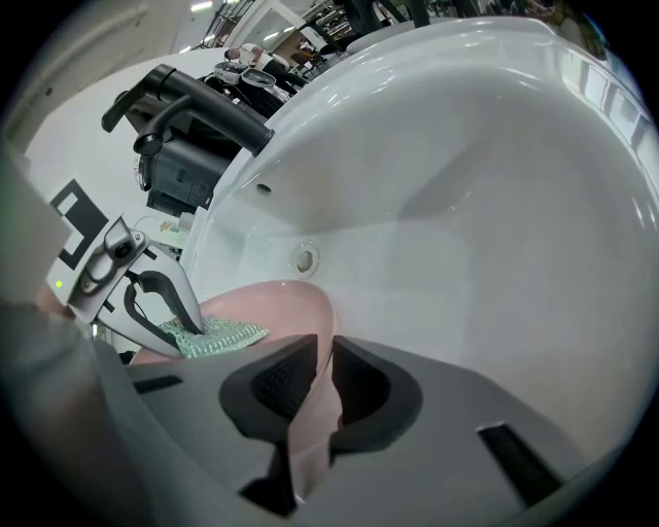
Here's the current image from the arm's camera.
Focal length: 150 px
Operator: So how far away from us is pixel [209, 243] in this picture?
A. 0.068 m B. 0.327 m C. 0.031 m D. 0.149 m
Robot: B. 0.327 m
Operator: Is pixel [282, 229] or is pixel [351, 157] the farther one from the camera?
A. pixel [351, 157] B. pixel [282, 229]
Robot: B. pixel [282, 229]
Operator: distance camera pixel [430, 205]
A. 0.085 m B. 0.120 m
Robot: B. 0.120 m
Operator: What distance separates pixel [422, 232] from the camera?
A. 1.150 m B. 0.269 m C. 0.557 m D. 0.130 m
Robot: D. 0.130 m
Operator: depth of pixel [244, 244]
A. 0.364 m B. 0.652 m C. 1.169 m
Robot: A. 0.364 m
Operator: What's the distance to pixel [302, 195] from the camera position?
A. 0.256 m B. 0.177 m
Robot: B. 0.177 m
